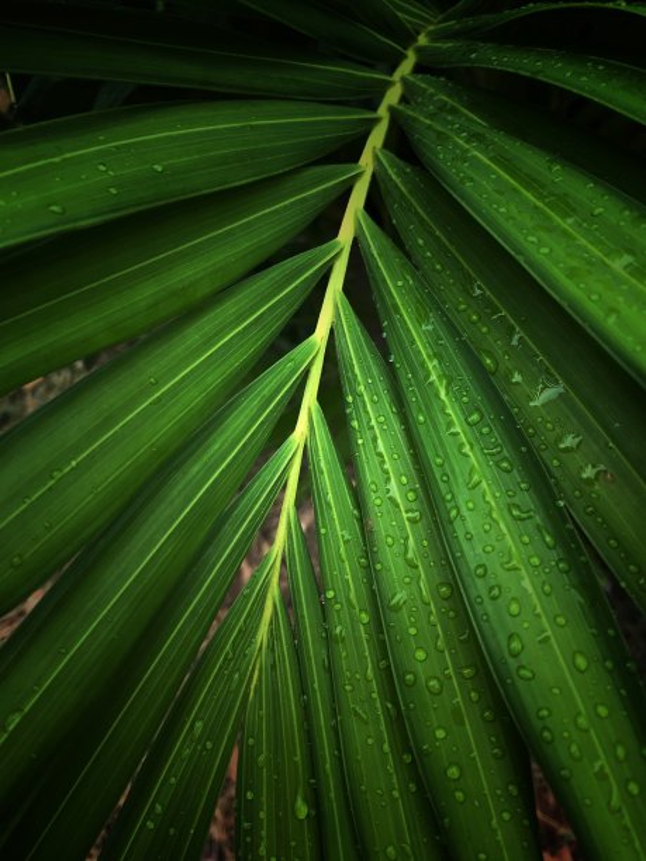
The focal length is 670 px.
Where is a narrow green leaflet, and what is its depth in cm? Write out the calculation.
Position in the image: (318, 702)
Edge pixels: (293, 511), (341, 860)
Size in the image = sqrt((341 - 293)^2 + (860 - 511)^2) = 352 px
Real size: about 14.0 cm
Distance from the camera = focal length * real size / size in the image = 670 * 14.0 / 352 = 26.6 cm
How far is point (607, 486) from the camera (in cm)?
22.5
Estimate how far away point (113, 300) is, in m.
0.263
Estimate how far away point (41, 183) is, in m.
0.240
